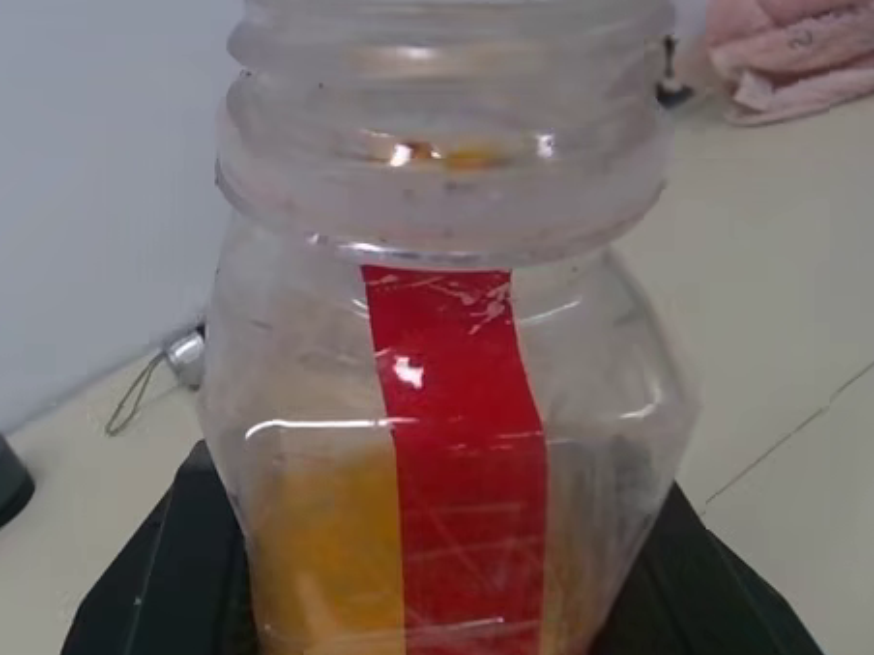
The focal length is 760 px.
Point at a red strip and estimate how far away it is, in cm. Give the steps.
Position in the image: (457, 636)
Opposite edges: (403, 554), (544, 544)
Size in the image = √((544 - 403)² + (554 - 544)²) = 141 px
Physical size ≈ 1.1 cm
Depth = focal length × physical size / size in the image = 760 × 1.1 / 141 = 5.9 cm
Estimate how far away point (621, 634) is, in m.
0.065
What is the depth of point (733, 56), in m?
0.486
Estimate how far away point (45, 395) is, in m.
0.494
